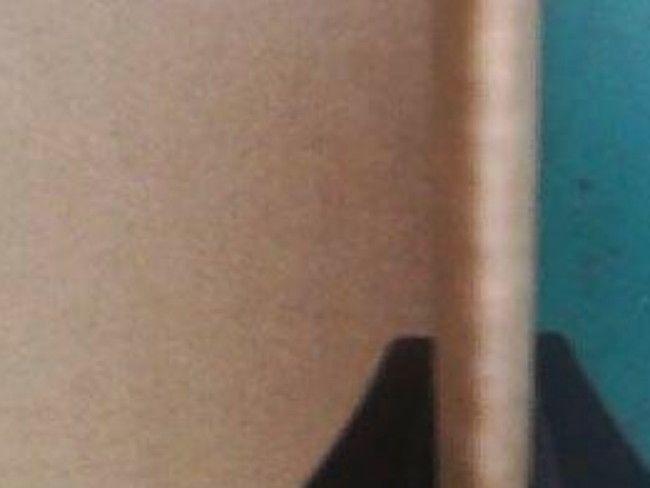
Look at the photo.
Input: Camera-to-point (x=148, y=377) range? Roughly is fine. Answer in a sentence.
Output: I'd say 18 centimetres.
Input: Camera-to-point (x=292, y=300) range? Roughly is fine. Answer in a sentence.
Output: I'd say 18 centimetres.
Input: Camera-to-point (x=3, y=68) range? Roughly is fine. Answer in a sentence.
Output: I'd say 18 centimetres.
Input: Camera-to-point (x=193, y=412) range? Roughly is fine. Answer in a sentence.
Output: I'd say 18 centimetres.
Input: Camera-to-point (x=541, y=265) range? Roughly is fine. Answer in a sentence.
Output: I'd say 18 centimetres.
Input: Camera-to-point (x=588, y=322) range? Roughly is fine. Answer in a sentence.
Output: I'd say 18 centimetres.
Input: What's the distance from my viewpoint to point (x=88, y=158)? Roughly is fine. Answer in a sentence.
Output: Its depth is about 18 centimetres.
